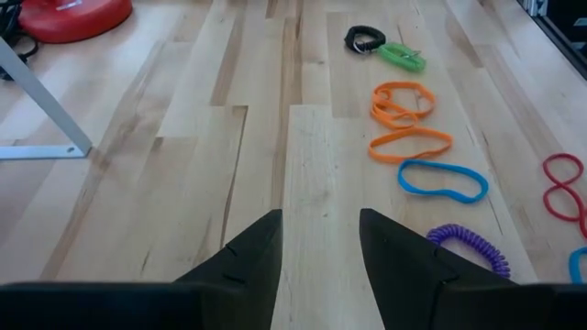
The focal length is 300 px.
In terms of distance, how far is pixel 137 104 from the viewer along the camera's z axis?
12.88 inches

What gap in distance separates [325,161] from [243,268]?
8.24 inches

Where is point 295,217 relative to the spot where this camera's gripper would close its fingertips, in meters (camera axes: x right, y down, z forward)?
(-0.010, 0.020, 0.126)

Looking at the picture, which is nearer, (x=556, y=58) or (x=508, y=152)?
(x=508, y=152)

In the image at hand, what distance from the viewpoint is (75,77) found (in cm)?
36.3

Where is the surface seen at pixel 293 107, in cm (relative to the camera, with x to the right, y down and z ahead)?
(-0.3, -6.3, 31.1)

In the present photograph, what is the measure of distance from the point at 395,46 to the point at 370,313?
11.92 inches

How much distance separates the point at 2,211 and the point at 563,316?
0.35 meters

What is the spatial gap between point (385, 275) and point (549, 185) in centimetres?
24.4

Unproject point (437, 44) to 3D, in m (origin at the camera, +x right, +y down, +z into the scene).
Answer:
(0.178, -0.155, 0.370)

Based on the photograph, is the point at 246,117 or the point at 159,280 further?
the point at 246,117

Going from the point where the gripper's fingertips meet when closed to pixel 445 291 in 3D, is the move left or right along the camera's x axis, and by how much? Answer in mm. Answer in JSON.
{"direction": "right", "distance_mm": 19}

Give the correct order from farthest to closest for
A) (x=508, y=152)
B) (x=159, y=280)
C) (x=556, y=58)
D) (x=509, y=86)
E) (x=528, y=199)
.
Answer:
(x=556, y=58) → (x=509, y=86) → (x=508, y=152) → (x=528, y=199) → (x=159, y=280)

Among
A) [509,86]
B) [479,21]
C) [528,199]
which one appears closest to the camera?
[528,199]

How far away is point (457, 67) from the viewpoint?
0.34 metres

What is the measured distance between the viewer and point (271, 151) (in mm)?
277

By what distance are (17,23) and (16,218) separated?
33.5 centimetres

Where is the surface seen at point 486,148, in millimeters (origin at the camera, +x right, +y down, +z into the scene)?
(173, -17, 268)

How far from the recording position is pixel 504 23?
395 mm

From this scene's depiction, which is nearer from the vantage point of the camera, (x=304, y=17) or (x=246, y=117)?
(x=246, y=117)

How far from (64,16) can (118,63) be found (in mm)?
121

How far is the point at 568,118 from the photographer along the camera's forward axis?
0.29 metres

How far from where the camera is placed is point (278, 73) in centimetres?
34.8

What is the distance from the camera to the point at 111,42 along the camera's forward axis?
1.337 ft

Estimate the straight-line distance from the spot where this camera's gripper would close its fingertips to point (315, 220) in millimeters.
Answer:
125

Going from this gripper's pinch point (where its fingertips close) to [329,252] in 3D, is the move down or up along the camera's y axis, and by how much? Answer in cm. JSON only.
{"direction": "down", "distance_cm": 4.3}

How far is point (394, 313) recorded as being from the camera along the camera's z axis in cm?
7.9
